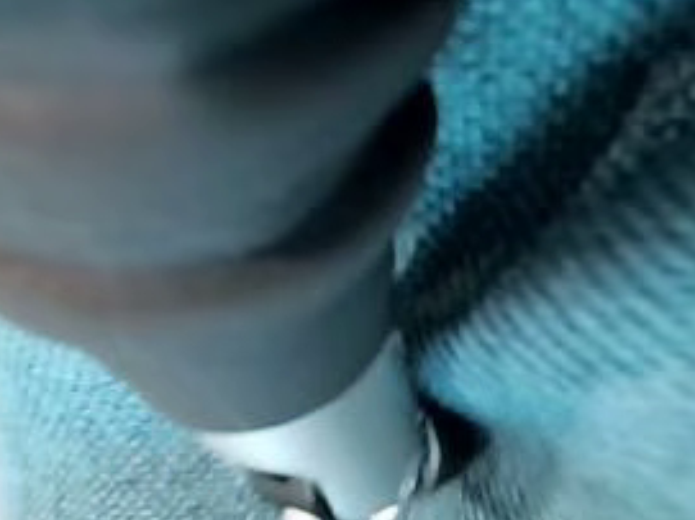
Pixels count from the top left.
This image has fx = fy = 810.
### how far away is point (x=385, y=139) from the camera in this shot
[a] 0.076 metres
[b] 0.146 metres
[a]

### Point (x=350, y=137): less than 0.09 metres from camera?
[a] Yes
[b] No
[a]

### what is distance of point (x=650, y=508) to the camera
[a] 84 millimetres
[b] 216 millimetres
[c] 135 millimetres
[a]

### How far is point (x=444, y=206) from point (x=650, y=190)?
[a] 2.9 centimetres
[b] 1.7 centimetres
[a]

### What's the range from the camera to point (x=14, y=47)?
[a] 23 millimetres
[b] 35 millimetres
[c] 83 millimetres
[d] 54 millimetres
[d]

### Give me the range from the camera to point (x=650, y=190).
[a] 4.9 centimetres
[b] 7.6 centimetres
[b]

